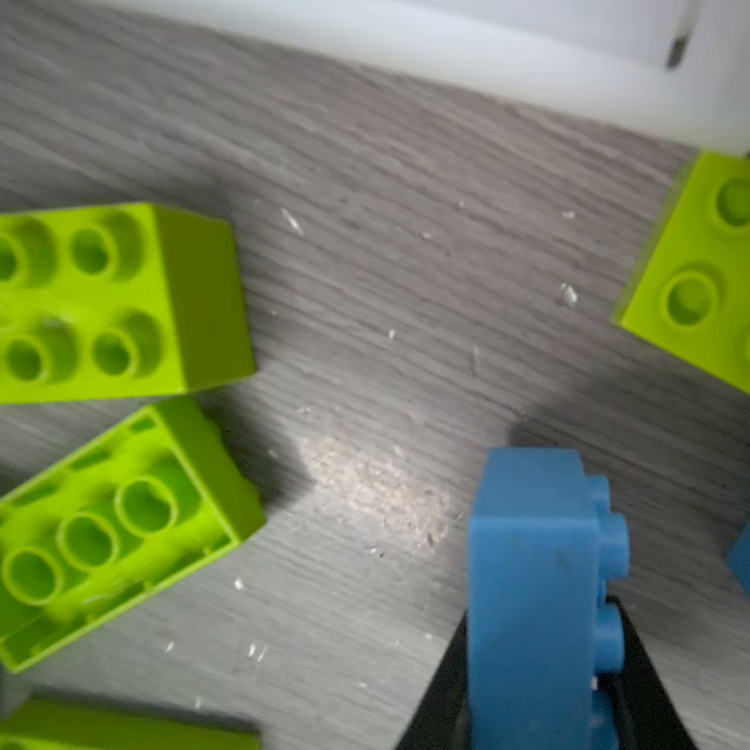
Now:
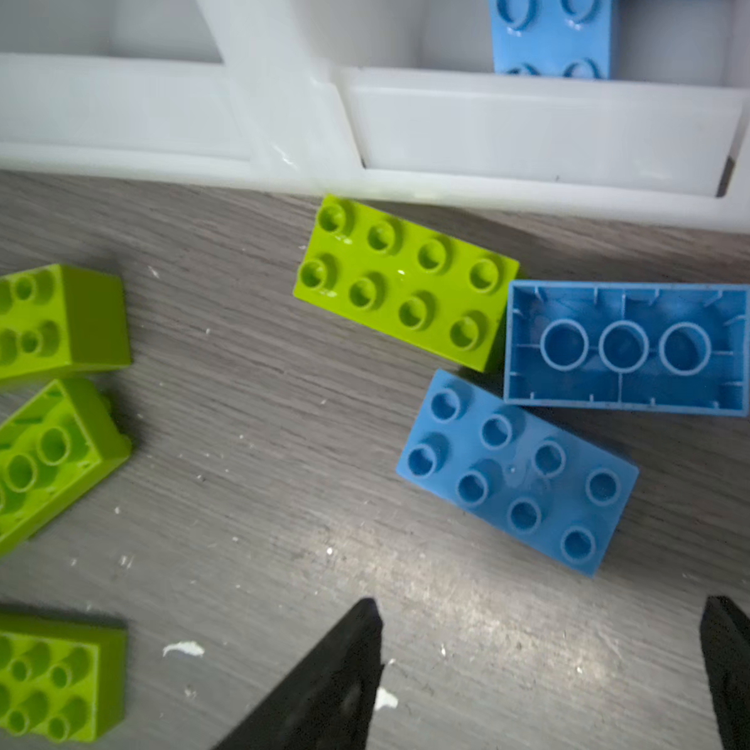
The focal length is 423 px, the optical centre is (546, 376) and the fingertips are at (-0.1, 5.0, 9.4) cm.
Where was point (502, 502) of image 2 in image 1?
out of view
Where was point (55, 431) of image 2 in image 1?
[147, 485]
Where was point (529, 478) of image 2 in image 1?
out of view
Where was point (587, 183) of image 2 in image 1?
out of view
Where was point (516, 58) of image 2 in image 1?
out of view
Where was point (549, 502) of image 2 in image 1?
out of view
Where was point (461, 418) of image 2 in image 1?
out of view
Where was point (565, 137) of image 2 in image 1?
out of view
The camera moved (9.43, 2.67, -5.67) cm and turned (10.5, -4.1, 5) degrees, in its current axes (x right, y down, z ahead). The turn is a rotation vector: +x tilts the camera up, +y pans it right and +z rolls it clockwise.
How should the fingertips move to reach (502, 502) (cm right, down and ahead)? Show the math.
In image 1: out of view, so can't triangulate
Depth: about 12.1 cm
Right of the camera: about -1.3 cm
Down from the camera: about 3.4 cm
From the fingertips = (right, down, depth) - fingertips = (-1.3, 3.4, 12.1) - (-0.1, 5.0, 9.4) = (-1.2, -1.6, 2.7) cm
Is that point where the fingertips would close? no
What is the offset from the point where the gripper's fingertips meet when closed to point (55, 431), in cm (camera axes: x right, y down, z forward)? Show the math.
In image 1: (147, 485)
Lens distortion: small
Without the rotation = (147, 485) rotated by (-10.5, 4.1, -5) degrees = (189, 597)
Shift in y = 597 - 431 = 166 px
Pixels from centre = 597 - 376 = 221 px
Depth = (focal length * move down - pixels from centre * move ahead) / shift = (423 * 2.67 - 221 * (-5.67)) / 166 = (1129.41 - (-1253.07)) / 166 = 2382.48 / 166 = 14.4 cm
Right of the camera: about -16.8 cm
Down from the camera: about 1.7 cm
From the fingertips = (right, down, depth) - fingertips = (-16.8, 1.7, 14.4) - (-0.1, 5.0, 9.4) = (-16.7, -3.3, 5.0) cm
Is that point where the fingertips would close? no
